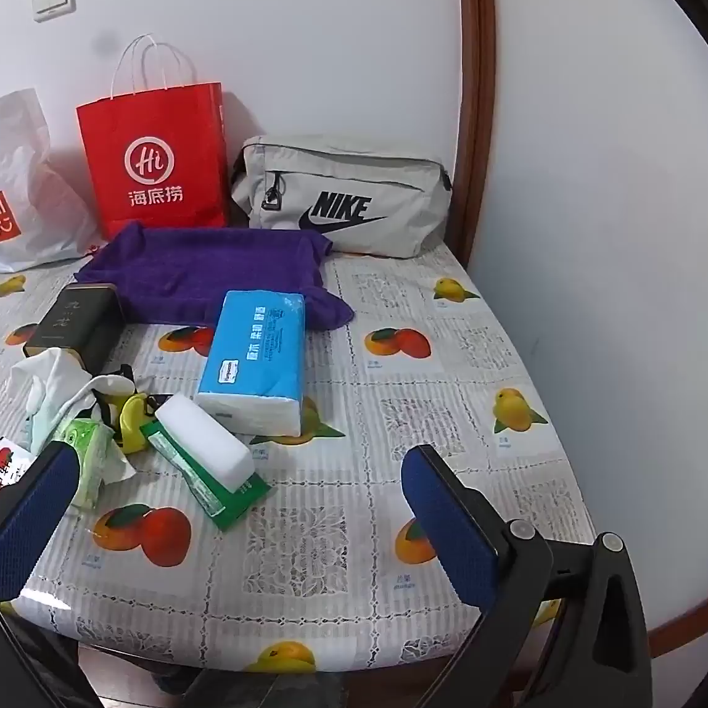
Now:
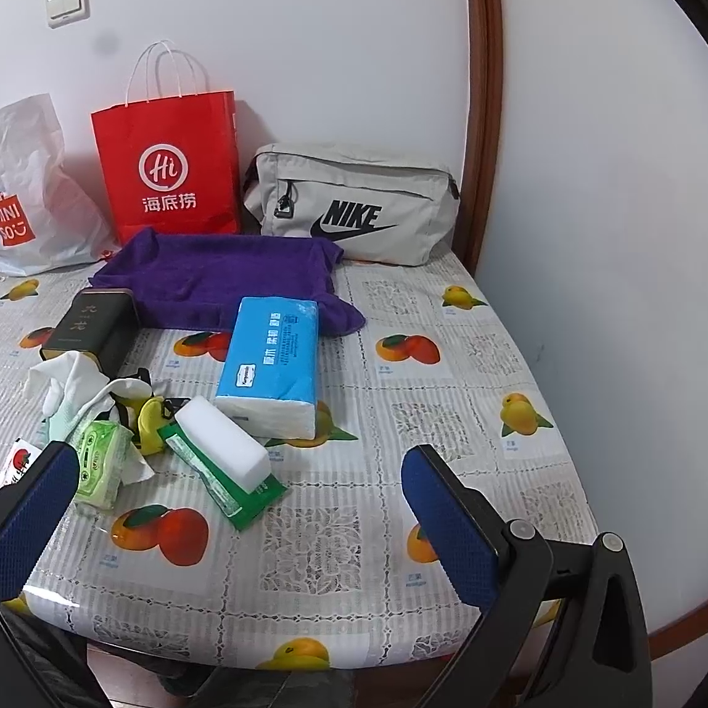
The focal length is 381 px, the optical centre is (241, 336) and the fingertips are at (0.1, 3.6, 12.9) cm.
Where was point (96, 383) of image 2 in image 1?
[78, 380]
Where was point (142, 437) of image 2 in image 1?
[123, 435]
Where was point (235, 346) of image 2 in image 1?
[219, 342]
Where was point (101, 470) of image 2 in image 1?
[82, 469]
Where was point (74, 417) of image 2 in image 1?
[55, 415]
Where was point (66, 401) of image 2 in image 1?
[48, 398]
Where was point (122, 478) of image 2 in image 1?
[103, 477]
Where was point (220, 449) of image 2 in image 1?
[202, 447]
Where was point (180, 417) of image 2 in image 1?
[161, 414]
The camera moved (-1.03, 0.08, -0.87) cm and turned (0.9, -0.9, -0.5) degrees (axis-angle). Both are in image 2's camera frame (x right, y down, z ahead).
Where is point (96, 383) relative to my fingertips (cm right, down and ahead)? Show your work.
Same point in image 1: (78, 380)
Lens distortion: too large to triangulate
Estimated depth ≈ 35.0 cm
Right of the camera ≈ -14.1 cm
Down from the camera ≈ 4.6 cm
From the fingertips = (right, down, depth) - fingertips = (-14.1, 4.6, 35.0) - (0.1, 3.6, 12.9) = (-14.2, 1.0, 22.1) cm
Would the fingertips close on that exact spot? no
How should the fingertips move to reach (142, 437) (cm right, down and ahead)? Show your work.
Same point in image 1: (123, 435)
Lens distortion: too large to triangulate
Estimated depth ≈ 32.9 cm
Right of the camera ≈ -9.0 cm
Down from the camera ≈ 9.2 cm
From the fingertips = (right, down, depth) - fingertips = (-9.0, 9.2, 32.9) - (0.1, 3.6, 12.9) = (-9.1, 5.6, 20.0) cm
Would the fingertips close on that exact spot? no
